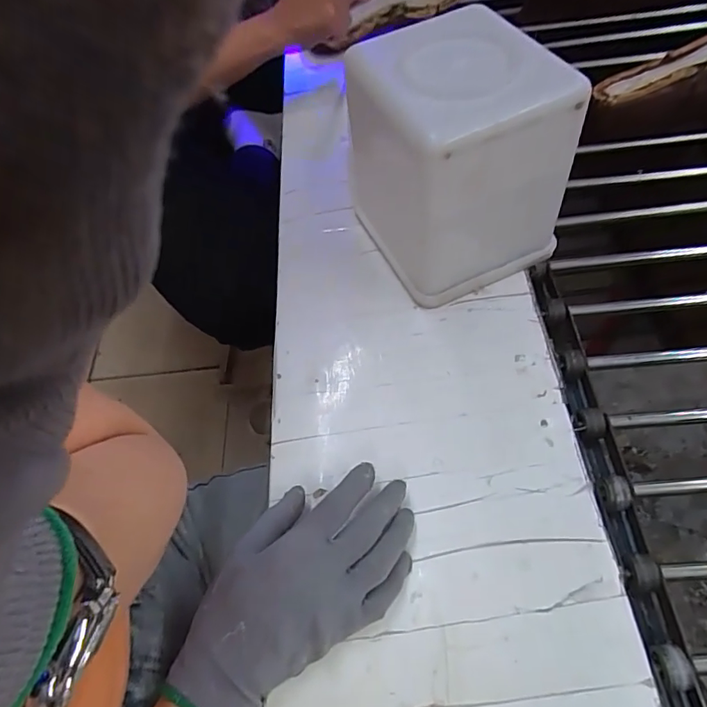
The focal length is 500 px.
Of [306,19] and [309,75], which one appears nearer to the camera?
[306,19]

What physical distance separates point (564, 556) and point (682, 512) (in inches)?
11.04

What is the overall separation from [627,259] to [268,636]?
0.467m

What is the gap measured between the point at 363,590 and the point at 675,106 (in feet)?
2.072

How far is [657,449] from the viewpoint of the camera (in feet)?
1.854

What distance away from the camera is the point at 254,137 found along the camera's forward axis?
827 millimetres

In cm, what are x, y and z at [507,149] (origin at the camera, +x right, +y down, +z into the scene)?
(10.6, -14.0, 34.4)

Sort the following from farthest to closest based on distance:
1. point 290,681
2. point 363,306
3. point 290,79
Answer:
point 290,79 → point 363,306 → point 290,681

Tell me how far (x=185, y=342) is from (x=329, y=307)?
986mm

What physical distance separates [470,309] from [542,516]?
0.607 ft

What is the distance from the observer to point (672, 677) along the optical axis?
31.1cm

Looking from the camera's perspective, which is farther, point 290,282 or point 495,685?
point 290,282

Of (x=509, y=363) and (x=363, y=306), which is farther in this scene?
(x=363, y=306)

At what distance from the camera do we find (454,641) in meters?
0.309

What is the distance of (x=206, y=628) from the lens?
29.1 centimetres

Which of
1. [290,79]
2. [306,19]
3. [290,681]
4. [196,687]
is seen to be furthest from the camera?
[290,79]

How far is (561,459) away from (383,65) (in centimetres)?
32.4

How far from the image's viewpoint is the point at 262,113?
850mm

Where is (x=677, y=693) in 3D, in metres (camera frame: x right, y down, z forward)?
(0.208, 0.218, 0.314)

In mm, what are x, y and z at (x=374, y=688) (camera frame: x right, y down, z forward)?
(12, 203, 299)

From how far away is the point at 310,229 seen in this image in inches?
20.67

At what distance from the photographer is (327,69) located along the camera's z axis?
673 millimetres

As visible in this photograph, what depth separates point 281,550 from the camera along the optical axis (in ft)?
0.974
